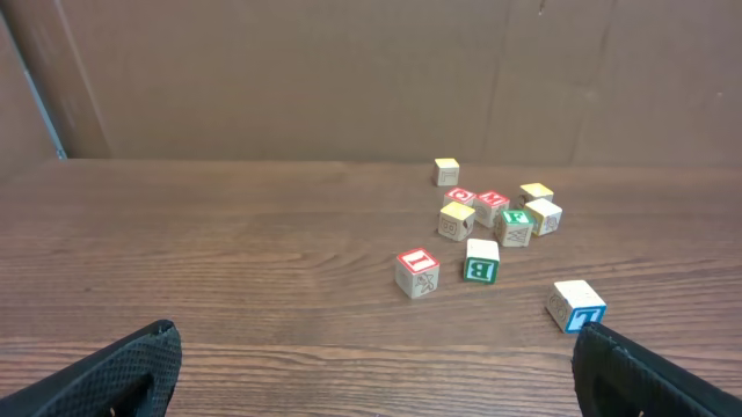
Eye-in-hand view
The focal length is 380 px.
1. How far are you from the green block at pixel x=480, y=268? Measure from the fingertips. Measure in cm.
28.1 centimetres
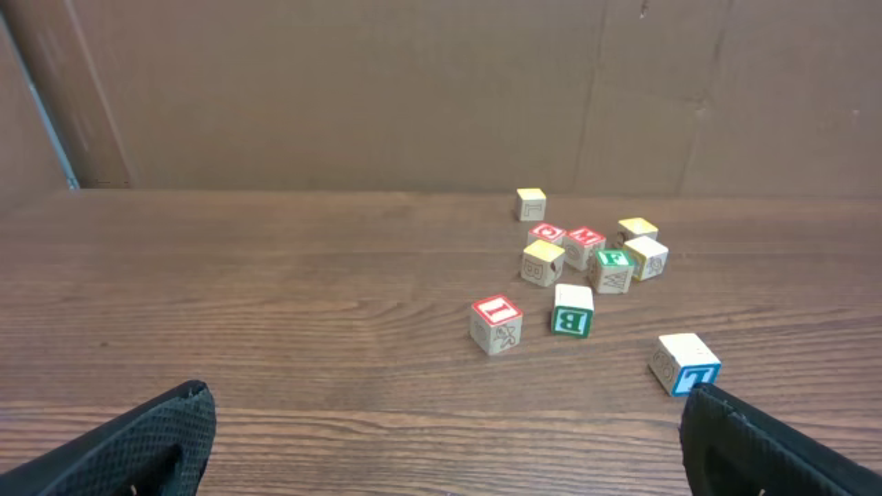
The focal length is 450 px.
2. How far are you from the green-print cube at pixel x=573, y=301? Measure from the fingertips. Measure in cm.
28.3 centimetres
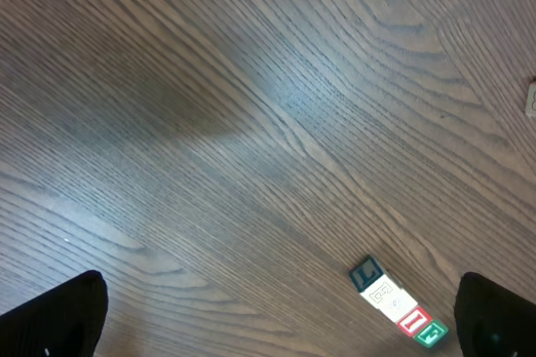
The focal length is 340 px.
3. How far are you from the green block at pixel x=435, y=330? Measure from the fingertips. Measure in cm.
32.5 centimetres
